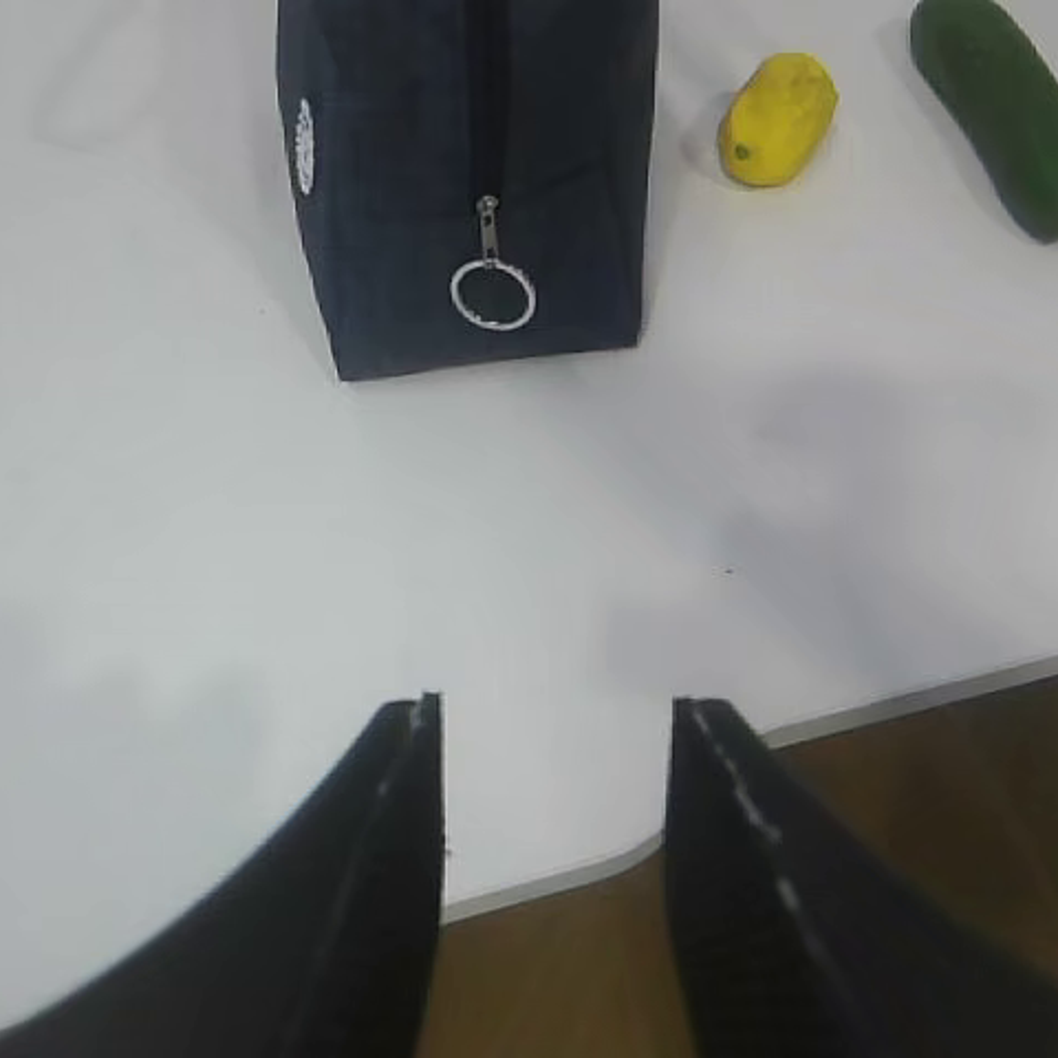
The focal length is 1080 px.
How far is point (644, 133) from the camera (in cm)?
40.1
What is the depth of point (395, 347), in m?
0.404
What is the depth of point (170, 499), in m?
0.404
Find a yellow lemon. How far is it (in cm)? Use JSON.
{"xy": [779, 120], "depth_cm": 46.8}
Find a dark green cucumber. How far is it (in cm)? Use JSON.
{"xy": [984, 67], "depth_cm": 49.5}
